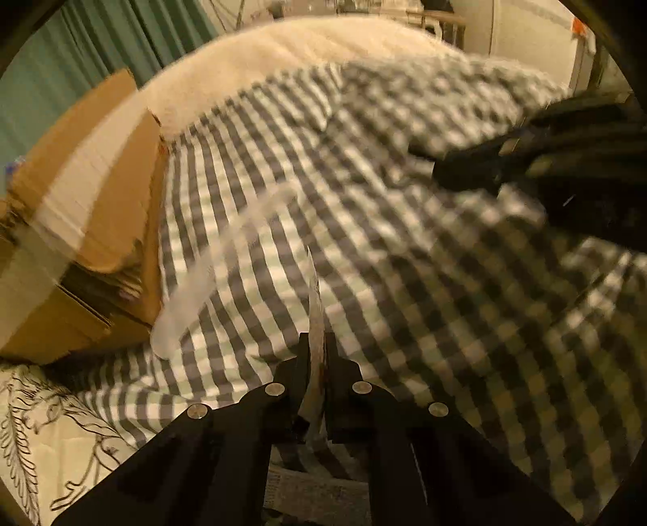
[request] Please report the distance between the lens and the surface at (364, 278).
[reply] 14.3 centimetres
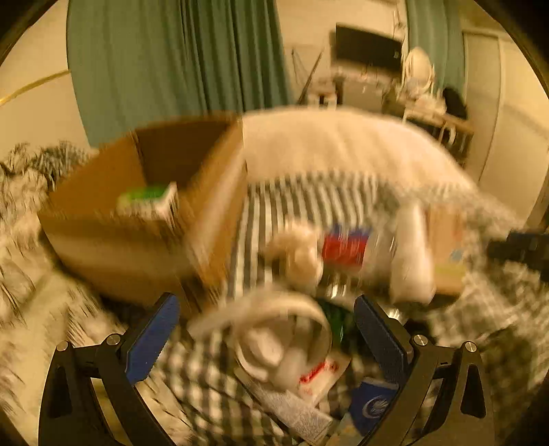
[request] Please report the distance between the lens and the surface at (242, 397).
[reply] 15.9 centimetres
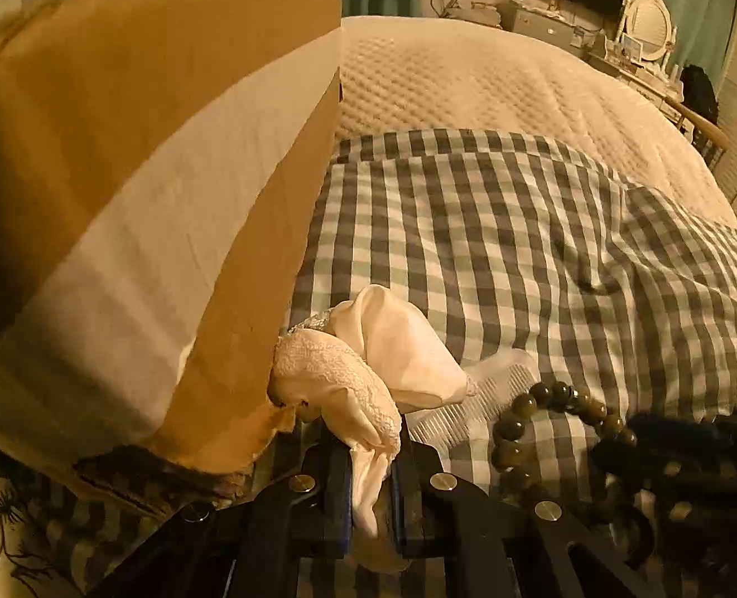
[request] Please report the distance between the lens and the surface at (420, 334).
[reply] 10.8 centimetres
